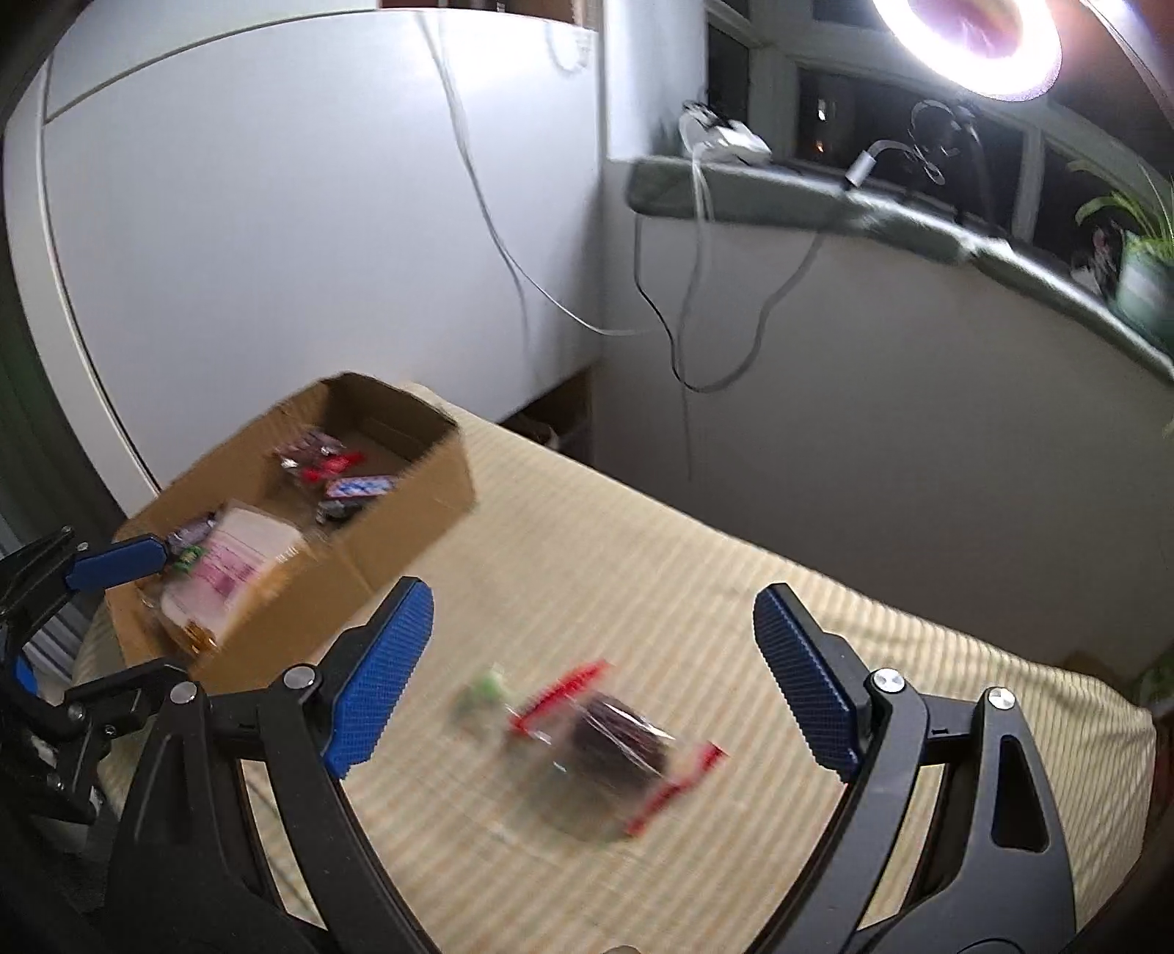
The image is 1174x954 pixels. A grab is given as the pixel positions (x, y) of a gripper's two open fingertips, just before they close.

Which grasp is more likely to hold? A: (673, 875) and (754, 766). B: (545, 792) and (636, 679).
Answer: B

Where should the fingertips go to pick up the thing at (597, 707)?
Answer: [[565, 794], [651, 704]]

